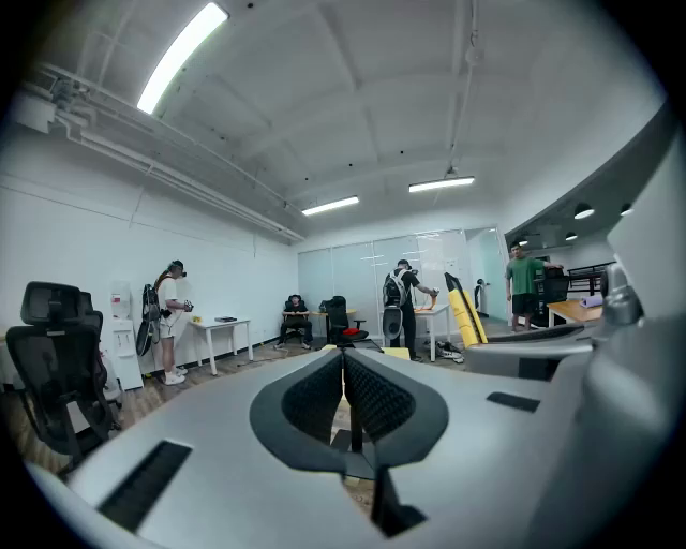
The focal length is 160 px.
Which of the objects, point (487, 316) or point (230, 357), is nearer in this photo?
point (230, 357)

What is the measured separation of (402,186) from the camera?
3338 millimetres

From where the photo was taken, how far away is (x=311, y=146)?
92.39 inches

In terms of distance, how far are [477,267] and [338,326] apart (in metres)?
3.896

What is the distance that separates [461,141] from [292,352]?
495.3cm

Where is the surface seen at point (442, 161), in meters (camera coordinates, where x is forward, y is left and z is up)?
(2.371, -1.841, 2.041)

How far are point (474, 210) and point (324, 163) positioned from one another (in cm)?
340.8

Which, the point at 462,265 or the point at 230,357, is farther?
the point at 462,265

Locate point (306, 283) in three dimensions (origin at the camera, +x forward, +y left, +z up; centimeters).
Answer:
(414.8, 94.8, -31.1)

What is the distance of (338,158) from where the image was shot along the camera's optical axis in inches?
104.84

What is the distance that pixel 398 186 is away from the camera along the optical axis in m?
3.351

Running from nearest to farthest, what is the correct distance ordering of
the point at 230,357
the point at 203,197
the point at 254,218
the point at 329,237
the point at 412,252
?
the point at 203,197
the point at 230,357
the point at 254,218
the point at 412,252
the point at 329,237

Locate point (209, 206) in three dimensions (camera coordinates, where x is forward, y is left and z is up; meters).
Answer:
(2.209, 2.278, 1.122)

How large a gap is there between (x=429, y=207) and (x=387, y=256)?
59.83 inches

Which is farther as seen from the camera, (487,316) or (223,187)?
(487,316)

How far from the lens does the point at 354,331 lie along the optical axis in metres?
2.424

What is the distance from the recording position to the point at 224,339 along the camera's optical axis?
2306 mm

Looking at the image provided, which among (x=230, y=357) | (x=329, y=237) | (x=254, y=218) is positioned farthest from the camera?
(x=329, y=237)

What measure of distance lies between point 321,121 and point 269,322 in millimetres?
3915

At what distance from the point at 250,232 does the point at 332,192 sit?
6.645 feet

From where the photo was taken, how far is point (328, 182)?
3029mm

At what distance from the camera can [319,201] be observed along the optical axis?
12.394 feet

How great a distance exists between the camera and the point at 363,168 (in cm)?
280.4
